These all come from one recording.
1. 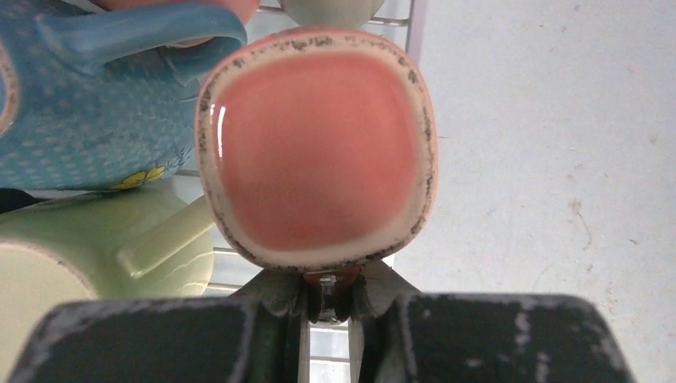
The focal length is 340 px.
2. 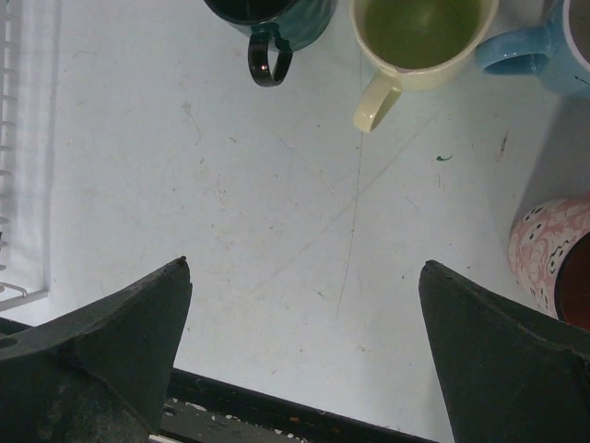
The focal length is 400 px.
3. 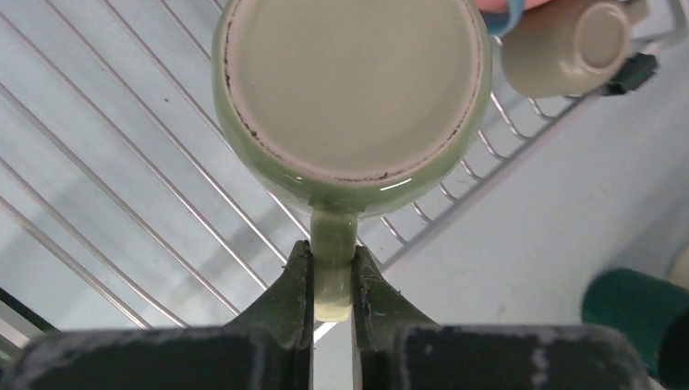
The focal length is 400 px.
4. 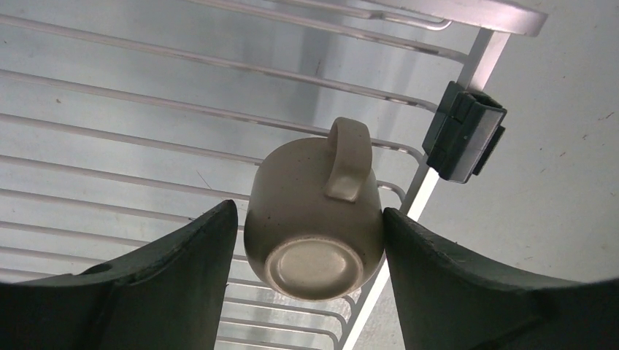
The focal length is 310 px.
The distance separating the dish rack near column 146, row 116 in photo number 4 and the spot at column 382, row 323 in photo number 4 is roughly 27.3 centimeters.
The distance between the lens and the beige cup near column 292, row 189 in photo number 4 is 12.4 centimeters.
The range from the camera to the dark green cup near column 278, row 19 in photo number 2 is 26.7 centimeters.
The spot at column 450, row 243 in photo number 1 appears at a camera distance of 25.8 centimeters.
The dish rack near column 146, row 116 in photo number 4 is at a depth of 19.6 centimeters.
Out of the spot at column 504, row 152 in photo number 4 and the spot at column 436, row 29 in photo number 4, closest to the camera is the spot at column 436, row 29 in photo number 4.
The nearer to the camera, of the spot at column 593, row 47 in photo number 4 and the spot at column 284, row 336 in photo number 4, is the spot at column 593, row 47 in photo number 4.
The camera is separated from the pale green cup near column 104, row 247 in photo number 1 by 13.2 centimeters.
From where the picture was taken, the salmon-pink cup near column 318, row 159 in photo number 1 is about 7.9 centimeters away.
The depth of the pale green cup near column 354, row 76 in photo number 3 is 10.7 centimeters.
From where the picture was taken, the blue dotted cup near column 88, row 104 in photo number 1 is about 11.3 centimeters away.
